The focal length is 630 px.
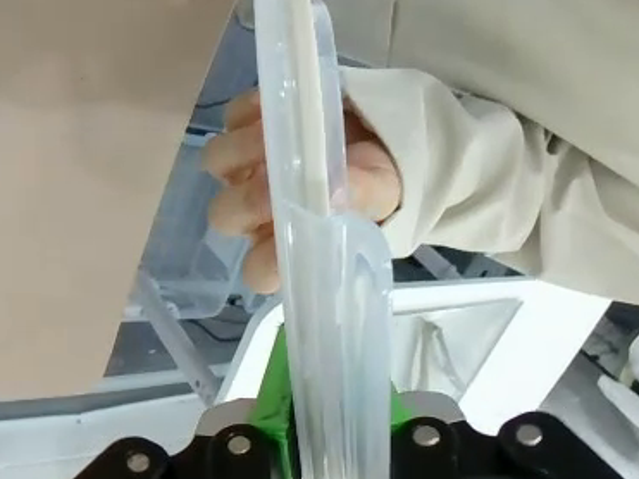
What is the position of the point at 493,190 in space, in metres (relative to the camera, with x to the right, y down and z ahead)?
(0.108, -0.030, 0.378)

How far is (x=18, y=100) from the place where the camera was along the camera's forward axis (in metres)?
0.371

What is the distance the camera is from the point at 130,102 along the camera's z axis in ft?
1.371

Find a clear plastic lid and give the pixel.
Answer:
(309,248)

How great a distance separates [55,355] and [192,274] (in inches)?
46.04

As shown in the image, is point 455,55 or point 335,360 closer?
point 335,360

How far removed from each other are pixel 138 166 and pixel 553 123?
0.294 metres

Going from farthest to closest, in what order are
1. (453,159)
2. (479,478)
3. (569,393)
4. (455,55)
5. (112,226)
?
(569,393) > (112,226) > (455,55) > (453,159) > (479,478)

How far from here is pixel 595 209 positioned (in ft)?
1.262

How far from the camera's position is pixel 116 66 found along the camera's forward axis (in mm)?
396

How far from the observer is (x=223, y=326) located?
1836mm

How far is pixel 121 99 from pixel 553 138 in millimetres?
296

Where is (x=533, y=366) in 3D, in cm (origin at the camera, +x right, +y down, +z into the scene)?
(48.6, 29.2, 135.6)

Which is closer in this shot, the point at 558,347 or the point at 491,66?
the point at 491,66

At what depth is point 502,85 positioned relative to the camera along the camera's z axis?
0.384 m

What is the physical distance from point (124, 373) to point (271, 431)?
181.9 cm

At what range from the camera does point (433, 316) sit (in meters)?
0.980

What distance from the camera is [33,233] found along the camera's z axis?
0.430 metres
